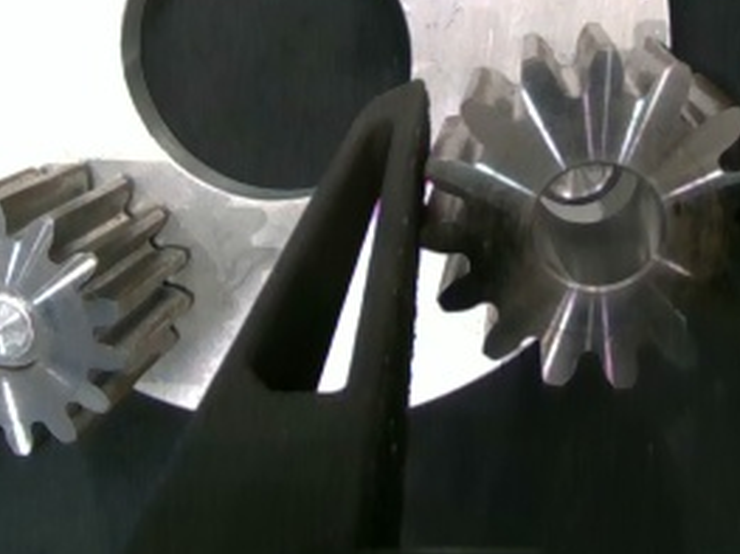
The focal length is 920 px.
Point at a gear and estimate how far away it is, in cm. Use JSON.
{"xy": [583, 203], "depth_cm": 10.5}
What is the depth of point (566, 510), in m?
0.18
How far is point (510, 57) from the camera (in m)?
0.15
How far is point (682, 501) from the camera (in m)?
0.18
